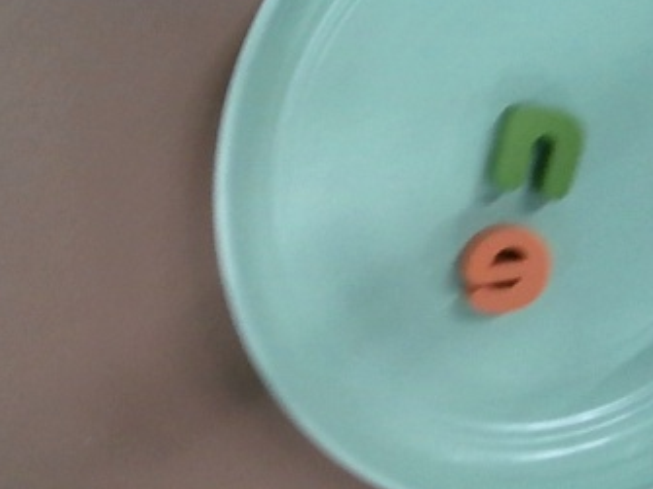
By my estimate, the spot at <236, 308> is 20 centimetres from the camera.
The spot at <281, 260> has a depth from the camera of 22 centimetres.
Seen from the camera, the spot at <192, 285> lies at a depth of 22 centimetres.
Measured in 3D, the distance from the spot at <53, 341> to the spot at <192, 285> is 5 centimetres.
Comparing how far the spot at <297, 458> and the spot at <0, 191> are from the camera, the nearer is the spot at <0, 191>.
The spot at <53, 341> appears at a camera distance of 22 centimetres.
From the spot at <297, 458> to the spot at <141, 10> it is 14 centimetres.
